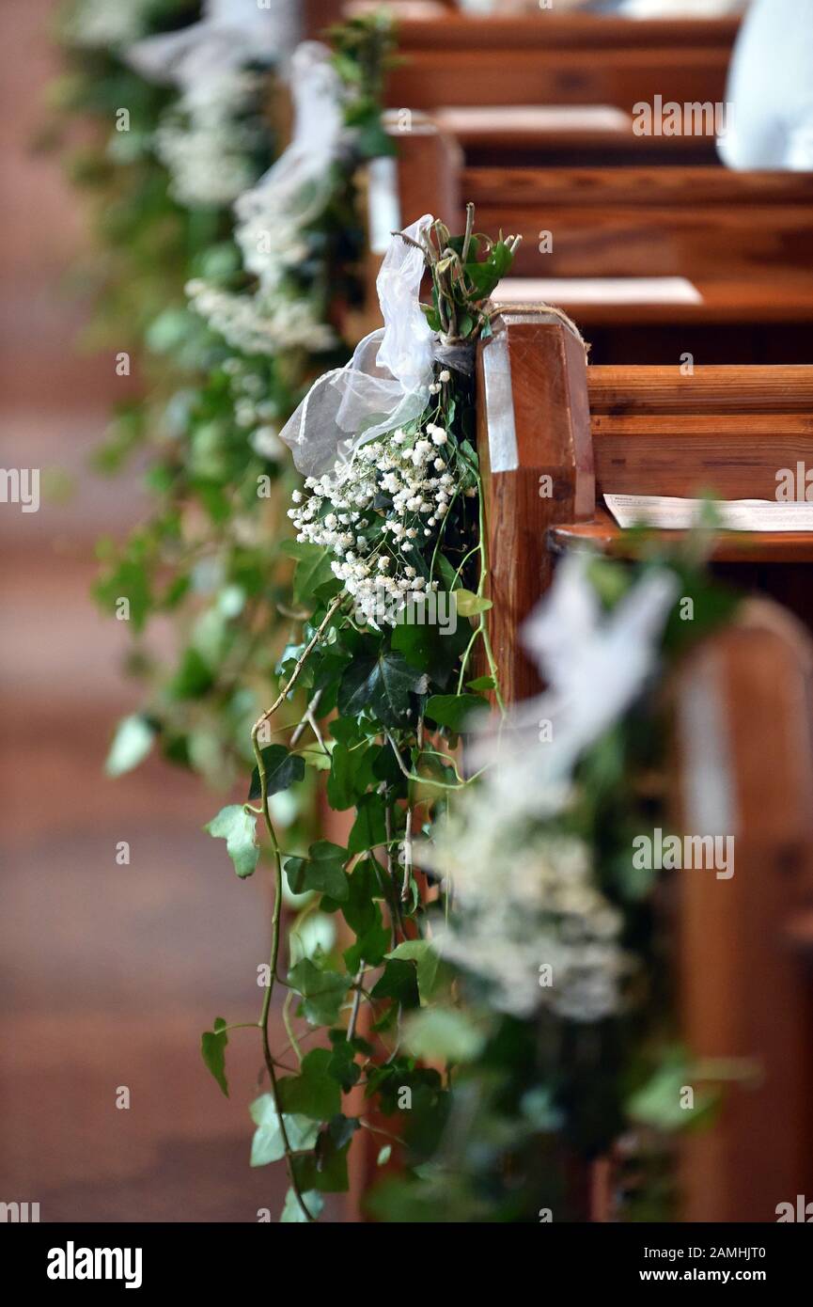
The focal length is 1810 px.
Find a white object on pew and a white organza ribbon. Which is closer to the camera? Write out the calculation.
White object on pew: at (596, 291), depth ≈ 189.3 cm
White organza ribbon: at (371, 371), depth ≈ 131.0 cm
Comparison: 131.0 < 189.3
Closer: white organza ribbon
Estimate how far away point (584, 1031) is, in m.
0.885
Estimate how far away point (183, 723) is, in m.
2.215
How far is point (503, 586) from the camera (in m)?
1.210
